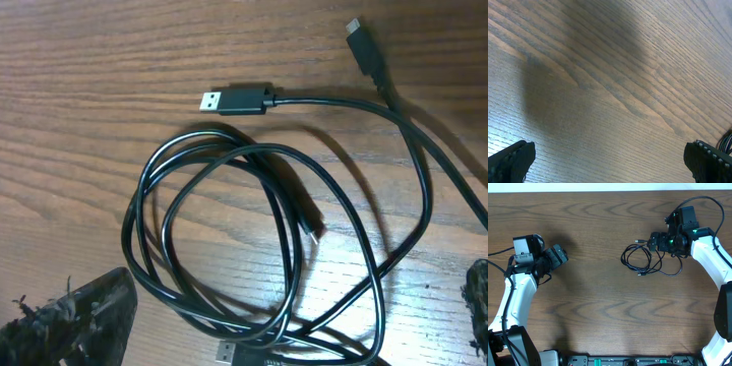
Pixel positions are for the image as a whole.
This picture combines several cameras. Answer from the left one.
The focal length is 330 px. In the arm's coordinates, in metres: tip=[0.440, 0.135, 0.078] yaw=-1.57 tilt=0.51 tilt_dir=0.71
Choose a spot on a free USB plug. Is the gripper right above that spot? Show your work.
Free USB plug: pixel (233, 100)
Spot straight below the gripper: (348, 241)
Gap right in the image ~ -0.062 m
Gap up in the image ~ 0.074 m
Image right, in the arm's axes = (cos(yaw), sin(yaw)) = (cos(-1.57), sin(-1.57)) = (0.001, -1.000)
Image up, in the arm's axes = (-sin(yaw), cos(yaw)) = (1.000, 0.001)
Move = gap right * image right + gap up * image up = -0.062 * (0.001, -1.000) + 0.074 * (1.000, 0.001) = (0.074, 0.062) m
Goal = tip + move = (0.440, 0.135) + (0.074, 0.062) = (0.514, 0.197) m
Distance to move = sqrt(0.074**2 + 0.062**2) = 0.097 m
Lined up (within 0.02 m)? 0.097 >= 0.02, so no
